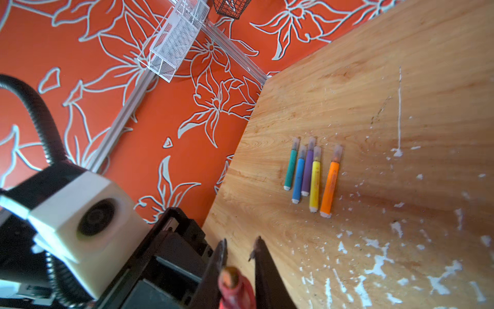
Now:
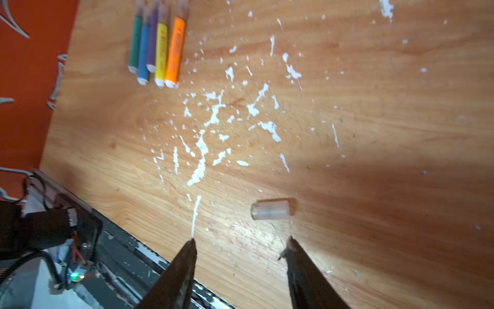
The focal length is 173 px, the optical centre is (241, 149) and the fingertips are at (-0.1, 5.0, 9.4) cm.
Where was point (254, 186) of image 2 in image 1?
out of view
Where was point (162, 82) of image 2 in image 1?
[316, 210]
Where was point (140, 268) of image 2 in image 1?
out of view
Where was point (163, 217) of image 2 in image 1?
out of view
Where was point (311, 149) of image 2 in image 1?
out of view
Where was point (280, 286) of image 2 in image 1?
out of view
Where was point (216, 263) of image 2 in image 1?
out of view
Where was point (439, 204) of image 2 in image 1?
out of view
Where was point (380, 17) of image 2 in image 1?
out of view
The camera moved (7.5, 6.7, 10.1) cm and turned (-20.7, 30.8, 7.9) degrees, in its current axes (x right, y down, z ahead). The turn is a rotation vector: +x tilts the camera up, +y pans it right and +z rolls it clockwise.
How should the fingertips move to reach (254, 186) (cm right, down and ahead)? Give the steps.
Same point in image 1: out of view, so can't triangulate
Estimated depth ≈ 18.5 cm
Right of the camera ≈ 1.4 cm
Down from the camera ≈ 3.7 cm
From the fingertips = (right, down, depth) − fingertips = (1.4, 3.7, 18.5) − (-0.1, 5.0, 9.4) = (1.5, -1.3, 9.1) cm
Would the fingertips close on that exact spot? no
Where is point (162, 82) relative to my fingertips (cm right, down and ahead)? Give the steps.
Same point in image 1: (316, 210)
Lens distortion: small
With the camera's turn undone = (316, 210) rotated by (20.7, -30.8, -7.9) degrees = (219, 139)
Parallax in x = 219 − 162 = 57 px
Pixels from centre = 219 − 241 = -22 px
Depth = (focal length × move right − pixels from centre × move ahead) ÷ parallax = (173 × 7.5 − (-22) × 10.1) ÷ 57 = (1297.5 − (-222.2)) ÷ 57 = 1519.7 ÷ 57 = 26.7 cm
Right of the camera ≈ -12.1 cm
Down from the camera ≈ -9.7 cm
From the fingertips = (right, down, depth) − fingertips = (-12.1, -9.7, 26.7) − (-0.1, 5.0, 9.4) = (-12.0, -14.7, 17.3) cm
Would the fingertips close on that exact spot? no
